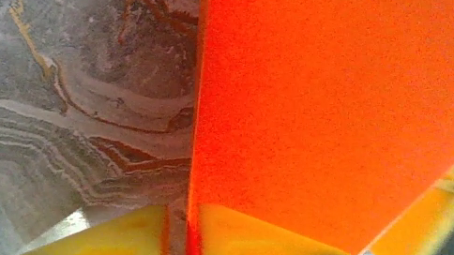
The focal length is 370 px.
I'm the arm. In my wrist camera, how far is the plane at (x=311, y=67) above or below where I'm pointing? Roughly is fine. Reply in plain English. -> Looking through the wrist camera, the vertical separation between the gripper's forward line and the plane at (x=311, y=67) is 3 centimeters up.
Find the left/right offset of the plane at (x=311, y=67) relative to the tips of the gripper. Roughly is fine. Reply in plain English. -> Taken left-right from the claw, the plane at (x=311, y=67) is located 4 centimeters right.
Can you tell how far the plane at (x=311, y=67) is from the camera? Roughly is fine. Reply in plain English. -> Looking through the camera, the plane at (x=311, y=67) is about 10 centimeters away.
